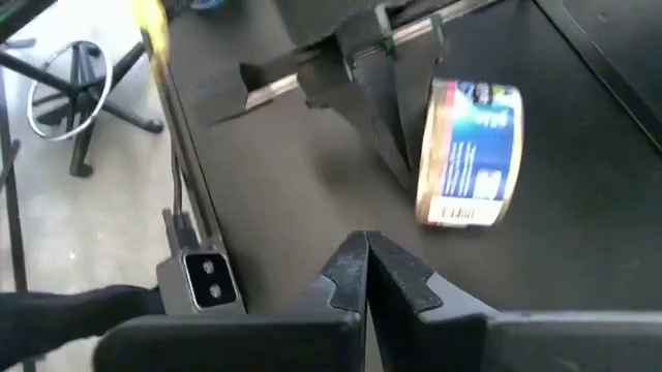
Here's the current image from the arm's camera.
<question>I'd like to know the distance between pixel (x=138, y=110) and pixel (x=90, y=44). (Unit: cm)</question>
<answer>45.1</answer>
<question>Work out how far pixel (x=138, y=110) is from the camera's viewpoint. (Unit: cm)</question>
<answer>147.4</answer>
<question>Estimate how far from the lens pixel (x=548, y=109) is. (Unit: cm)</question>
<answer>22.9</answer>
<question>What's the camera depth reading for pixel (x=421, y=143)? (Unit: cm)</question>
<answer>17.7</answer>
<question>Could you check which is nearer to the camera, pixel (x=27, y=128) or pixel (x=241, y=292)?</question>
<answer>pixel (x=241, y=292)</answer>
